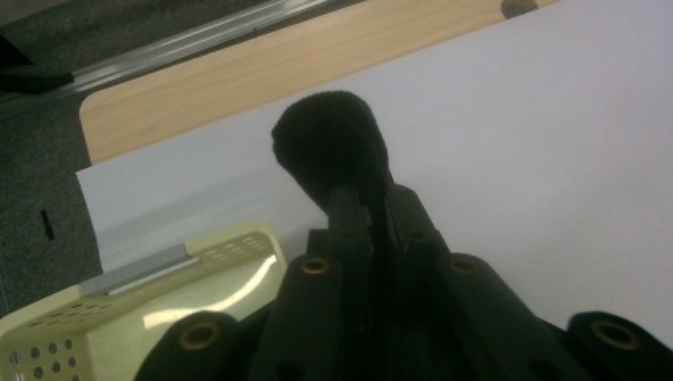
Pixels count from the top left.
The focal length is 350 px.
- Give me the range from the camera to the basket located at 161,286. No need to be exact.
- The depth is 30 centimetres.
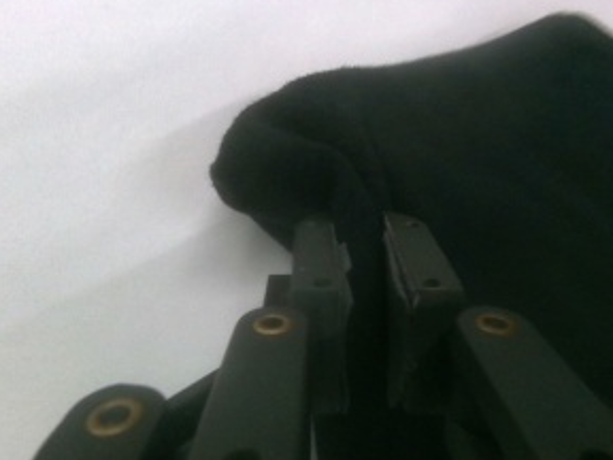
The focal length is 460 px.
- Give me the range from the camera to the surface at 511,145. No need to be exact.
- The depth is 16 centimetres.
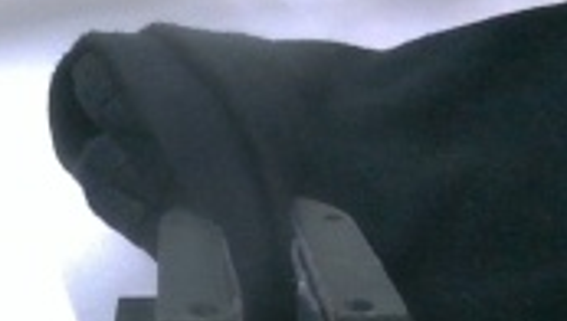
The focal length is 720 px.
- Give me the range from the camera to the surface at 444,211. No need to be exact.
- The depth is 17 centimetres.
